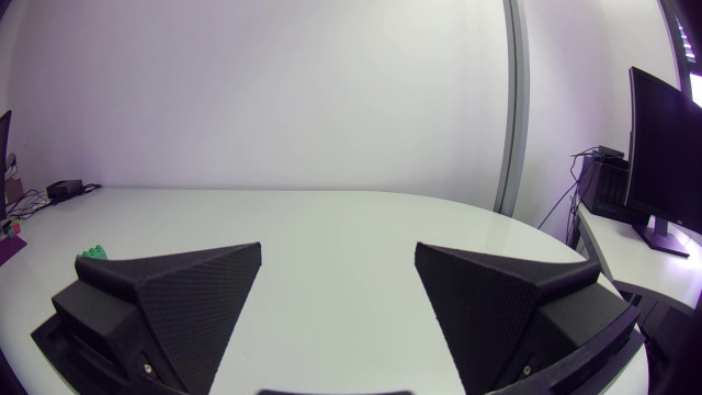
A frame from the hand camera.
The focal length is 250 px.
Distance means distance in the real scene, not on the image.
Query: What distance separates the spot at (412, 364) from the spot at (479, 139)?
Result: Roughly 80.8 cm in a straight line.
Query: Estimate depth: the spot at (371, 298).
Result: About 32.1 cm from the camera.
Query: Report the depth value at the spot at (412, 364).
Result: Its depth is about 21.0 cm.
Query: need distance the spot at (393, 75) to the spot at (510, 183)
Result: roughly 48.0 cm
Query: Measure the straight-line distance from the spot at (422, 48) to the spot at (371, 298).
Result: About 74.1 cm apart.
